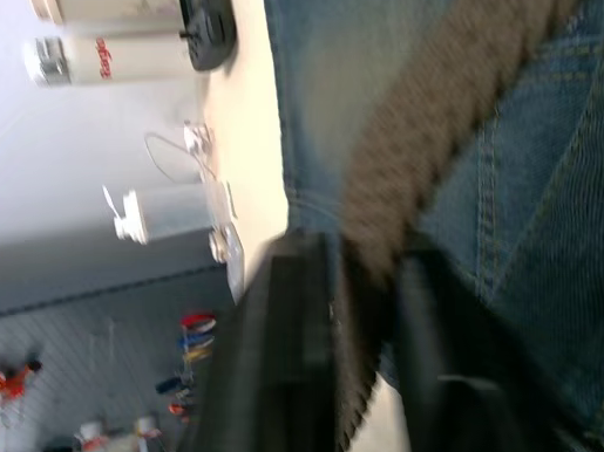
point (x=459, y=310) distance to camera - 7 cm
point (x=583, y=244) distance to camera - 12 cm
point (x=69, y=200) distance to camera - 86 cm
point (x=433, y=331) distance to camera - 6 cm
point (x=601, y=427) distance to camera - 12 cm
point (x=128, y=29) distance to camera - 58 cm
